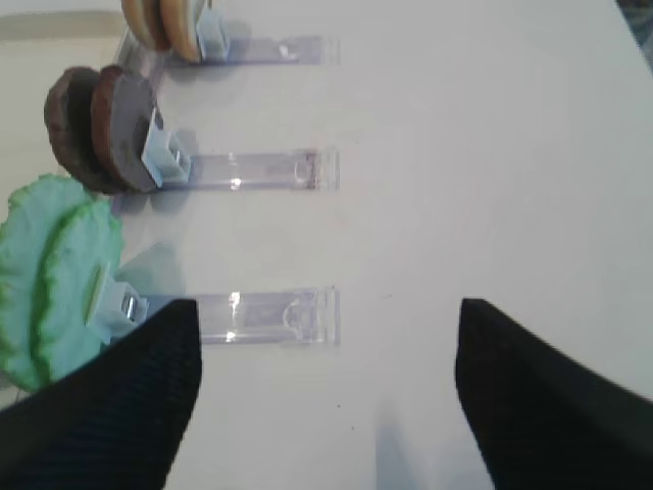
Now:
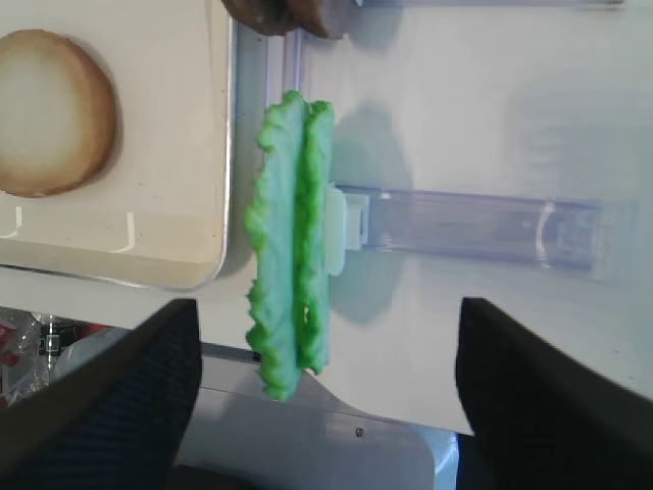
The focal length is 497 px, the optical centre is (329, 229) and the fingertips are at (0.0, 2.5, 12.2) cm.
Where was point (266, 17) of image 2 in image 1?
[82, 164]
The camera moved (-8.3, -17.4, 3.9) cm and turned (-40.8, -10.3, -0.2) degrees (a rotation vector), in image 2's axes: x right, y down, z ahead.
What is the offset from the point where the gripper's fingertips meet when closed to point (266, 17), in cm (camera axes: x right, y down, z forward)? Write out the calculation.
In image 1: (82, 164)
Lens distortion: small
Without the rotation = (82, 164) rotated by (40.8, 10.3, 0.2) degrees = (106, -297)
Disparity in y = -297 - 17 = -314 px
Pixels from centre = -297 - 229 = -526 px
Depth = (focal length * move down - pixels from centre * move ahead) / disparity = (497 * (-17.4) - (-526) * 3.9) / (-314) = (-8647.8 - (-2051.4)) / (-314) = -6596.4 / (-314) = 21.0 cm
Right of the camera = (x - centre x) * depth / focal length = (266 - 329) * 21.0 / 497 = -2.7 cm
Down from the camera = (y - centre y) * depth / focal length = (17 - 229) * 21.0 / 497 = -9.0 cm
Offset = (right, down, depth) - fingertips = (-2.7, -9.0, 21.0) - (0.0, 2.5, 12.2) = (-2.7, -11.5, 8.8) cm
Would the fingertips close on that exact spot? no
